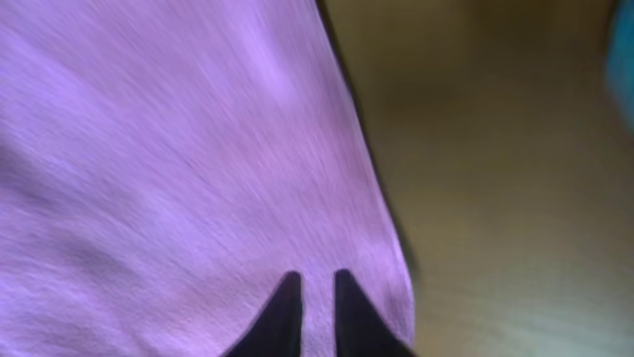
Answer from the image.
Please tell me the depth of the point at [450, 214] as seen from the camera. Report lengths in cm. 17.4 cm.
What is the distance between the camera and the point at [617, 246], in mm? 182 mm.
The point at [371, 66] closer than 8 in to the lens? Yes.
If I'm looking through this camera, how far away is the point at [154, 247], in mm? 171 mm.
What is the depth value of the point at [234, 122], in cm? 16.0 cm.
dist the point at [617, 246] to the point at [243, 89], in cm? 22.5 cm.
